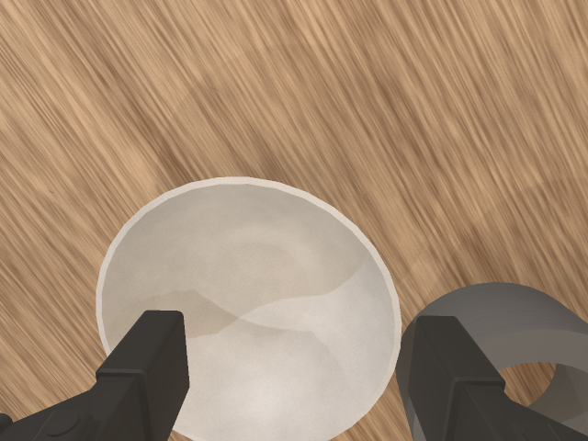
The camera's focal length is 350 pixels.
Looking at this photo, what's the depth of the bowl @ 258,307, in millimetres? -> I'd estimate 211 millimetres.
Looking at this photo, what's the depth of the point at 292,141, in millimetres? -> I'd estimate 189 millimetres.
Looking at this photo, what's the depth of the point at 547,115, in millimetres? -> I'd estimate 175 millimetres.
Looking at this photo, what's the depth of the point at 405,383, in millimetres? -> I'd estimate 190 millimetres.
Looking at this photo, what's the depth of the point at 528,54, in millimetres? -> I'd estimate 169 millimetres.
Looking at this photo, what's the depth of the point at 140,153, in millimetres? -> I'd estimate 198 millimetres.
